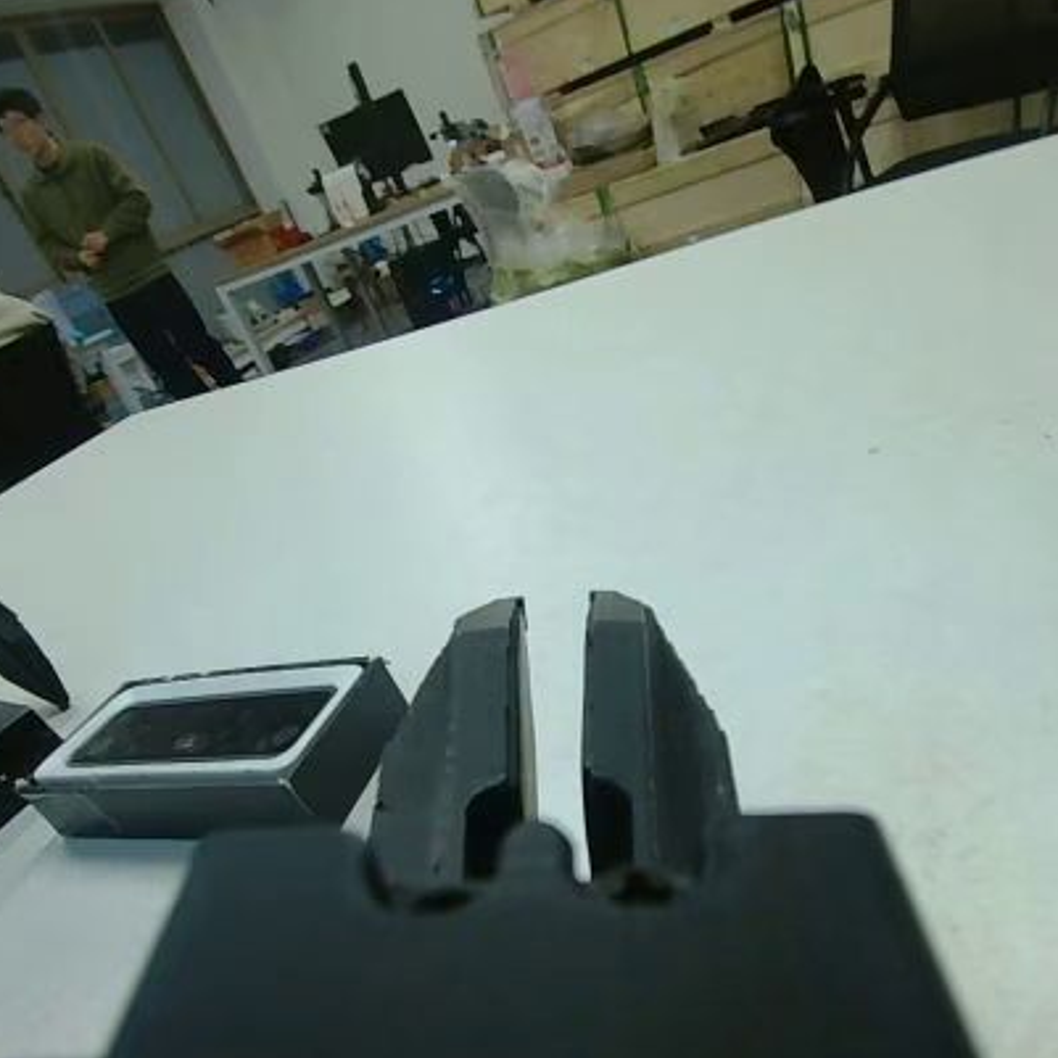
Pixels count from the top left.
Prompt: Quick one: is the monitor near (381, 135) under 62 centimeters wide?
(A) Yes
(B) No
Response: (A)

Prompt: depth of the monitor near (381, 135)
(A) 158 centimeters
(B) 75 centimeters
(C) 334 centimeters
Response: (C)

